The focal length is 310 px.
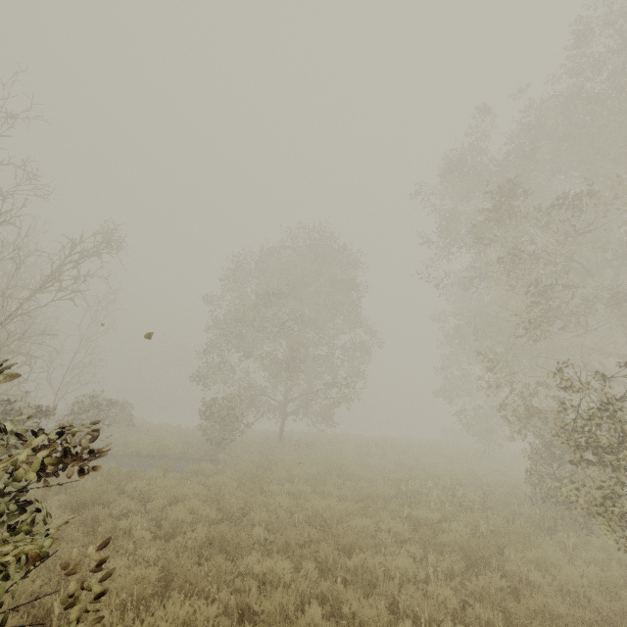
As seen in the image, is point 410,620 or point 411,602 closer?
point 410,620

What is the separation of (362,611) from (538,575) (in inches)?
133

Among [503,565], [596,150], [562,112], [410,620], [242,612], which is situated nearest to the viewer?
[410,620]

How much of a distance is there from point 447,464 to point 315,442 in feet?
27.3

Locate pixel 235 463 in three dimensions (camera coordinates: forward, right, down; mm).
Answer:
(13594, -3377, 6521)

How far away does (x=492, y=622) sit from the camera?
4.43m

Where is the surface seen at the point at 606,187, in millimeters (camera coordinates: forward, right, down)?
(12430, 11633, -4991)

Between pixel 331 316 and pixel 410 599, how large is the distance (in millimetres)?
16099

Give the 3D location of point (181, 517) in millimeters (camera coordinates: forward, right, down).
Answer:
(6914, -2906, 4505)

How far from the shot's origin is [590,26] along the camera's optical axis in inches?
436

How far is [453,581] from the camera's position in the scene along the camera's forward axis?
5.52m

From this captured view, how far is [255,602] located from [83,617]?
217cm

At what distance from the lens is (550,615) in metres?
4.31

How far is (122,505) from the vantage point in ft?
25.0

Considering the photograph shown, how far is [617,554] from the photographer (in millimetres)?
6668

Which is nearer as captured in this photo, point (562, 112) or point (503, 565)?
point (503, 565)

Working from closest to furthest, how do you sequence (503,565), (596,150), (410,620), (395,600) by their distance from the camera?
(410,620) < (395,600) < (503,565) < (596,150)

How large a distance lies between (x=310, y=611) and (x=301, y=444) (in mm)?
16670

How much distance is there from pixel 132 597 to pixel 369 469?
11.3m

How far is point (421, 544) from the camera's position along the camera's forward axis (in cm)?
655

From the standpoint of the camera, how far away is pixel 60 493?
28.2ft

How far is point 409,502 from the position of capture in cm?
924

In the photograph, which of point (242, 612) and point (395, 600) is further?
point (395, 600)
